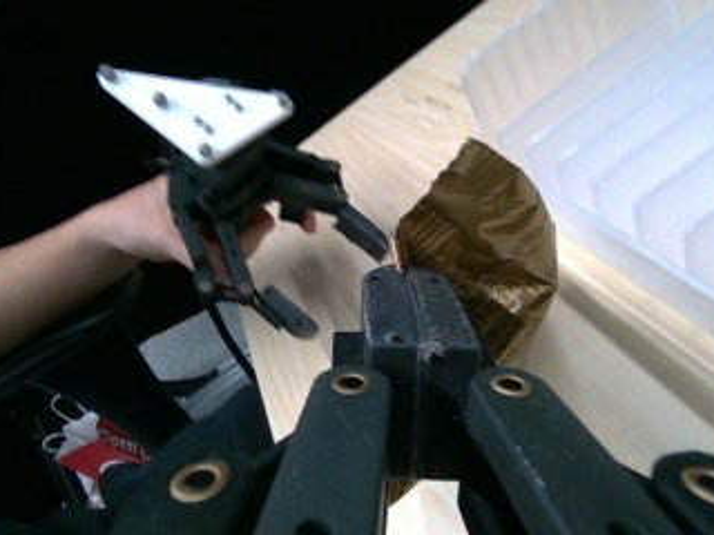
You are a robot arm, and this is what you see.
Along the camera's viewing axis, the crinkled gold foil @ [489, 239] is 0.119 m out.
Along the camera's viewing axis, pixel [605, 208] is 0.282 m out.
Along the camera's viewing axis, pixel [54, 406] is 1.109 m out.
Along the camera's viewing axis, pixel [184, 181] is 0.280 m out.
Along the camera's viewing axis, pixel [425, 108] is 0.481 m out.
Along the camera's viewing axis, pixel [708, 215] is 0.248 m out.
